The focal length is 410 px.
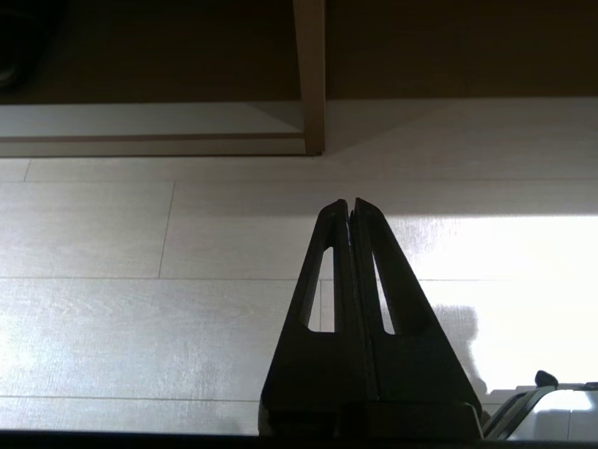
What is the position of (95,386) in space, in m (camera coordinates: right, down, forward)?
(-0.330, 0.263, 0.671)

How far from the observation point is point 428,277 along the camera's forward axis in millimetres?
692

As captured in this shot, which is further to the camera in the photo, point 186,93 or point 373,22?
point 373,22

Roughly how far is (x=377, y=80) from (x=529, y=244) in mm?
445

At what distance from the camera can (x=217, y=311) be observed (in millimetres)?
699

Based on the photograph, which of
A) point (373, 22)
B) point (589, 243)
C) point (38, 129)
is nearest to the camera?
point (589, 243)

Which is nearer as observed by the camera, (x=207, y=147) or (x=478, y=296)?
(x=478, y=296)

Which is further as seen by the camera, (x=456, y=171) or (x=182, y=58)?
(x=182, y=58)

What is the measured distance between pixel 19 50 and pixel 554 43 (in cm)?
108.5

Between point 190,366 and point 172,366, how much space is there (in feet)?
0.10

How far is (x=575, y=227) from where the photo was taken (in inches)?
27.72

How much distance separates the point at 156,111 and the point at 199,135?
0.10 m

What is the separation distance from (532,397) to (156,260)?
2.008 feet

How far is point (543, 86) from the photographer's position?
824 millimetres

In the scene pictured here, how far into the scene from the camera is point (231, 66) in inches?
31.84

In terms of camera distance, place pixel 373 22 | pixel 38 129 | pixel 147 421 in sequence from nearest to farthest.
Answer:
pixel 147 421
pixel 38 129
pixel 373 22

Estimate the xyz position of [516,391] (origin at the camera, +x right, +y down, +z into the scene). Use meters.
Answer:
(0.337, 0.258, 0.610)

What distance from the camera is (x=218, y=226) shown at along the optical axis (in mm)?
761

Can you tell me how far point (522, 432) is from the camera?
0.38m

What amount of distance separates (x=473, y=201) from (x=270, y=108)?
0.41 metres

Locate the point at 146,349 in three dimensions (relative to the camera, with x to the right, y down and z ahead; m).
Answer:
(-0.253, 0.208, 0.685)

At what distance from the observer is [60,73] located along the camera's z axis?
2.722 ft

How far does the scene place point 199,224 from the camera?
76.5 centimetres
